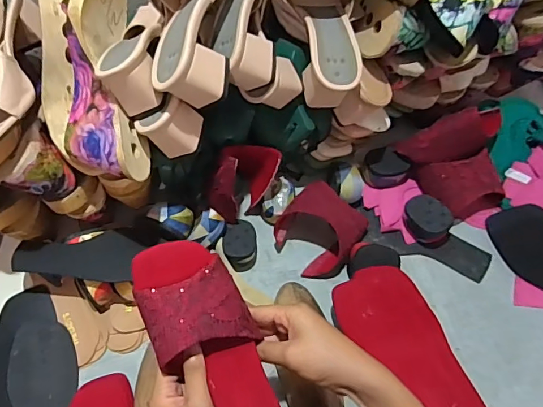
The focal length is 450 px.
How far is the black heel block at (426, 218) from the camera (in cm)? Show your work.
Edges: (429, 195), (429, 248)
Actual span ≈ 7.1 cm
Apparent span = 248 - 195 = 53 px
Distance = focal length * actual span / apparent span = 450 * 7.1 / 53 = 60.3 cm
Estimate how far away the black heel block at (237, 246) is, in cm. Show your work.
Edges: (240, 219), (240, 272)
Actual span ≈ 7.2 cm
Apparent span = 272 - 219 = 53 px
Distance = focal length * actual span / apparent span = 450 * 7.2 / 53 = 61.1 cm
